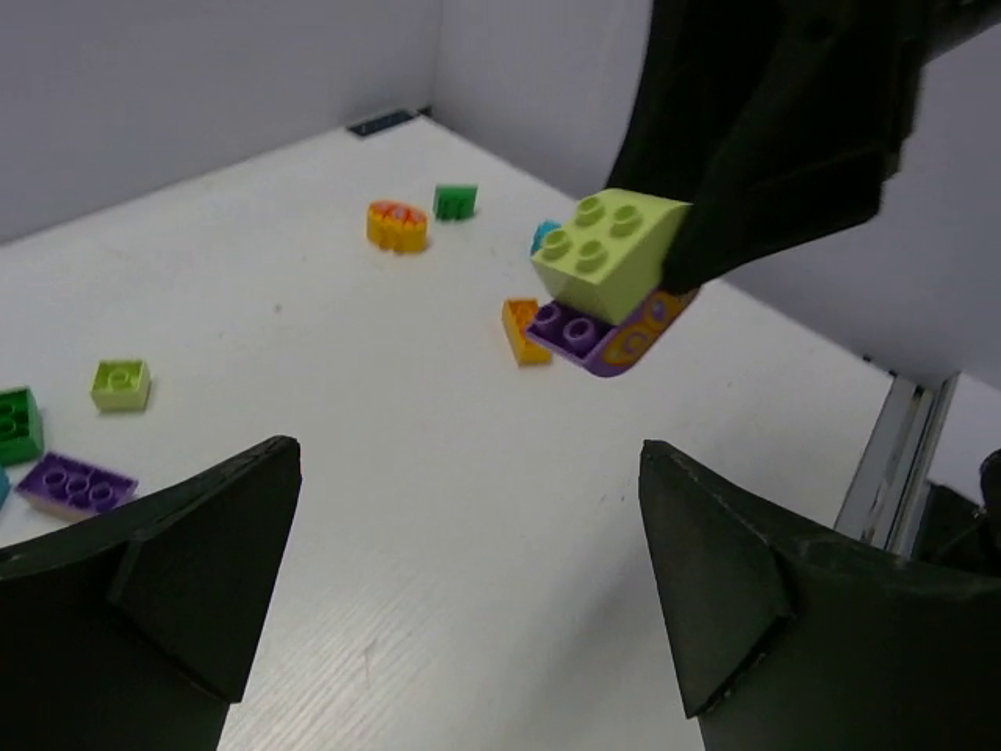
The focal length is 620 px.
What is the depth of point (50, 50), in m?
0.491
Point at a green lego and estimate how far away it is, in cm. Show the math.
Position in the image: (455, 201)
Edge pixels: (434, 203), (474, 203)
Apparent size = 474 − 434 = 40 px
True size ≈ 4.5 cm
Distance = focal length × true size / apparent size = 620 × 4.5 / 40 = 69.8 cm
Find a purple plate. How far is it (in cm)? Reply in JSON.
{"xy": [604, 335], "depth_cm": 19.0}
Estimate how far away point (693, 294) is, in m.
0.202
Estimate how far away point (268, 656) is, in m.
0.359
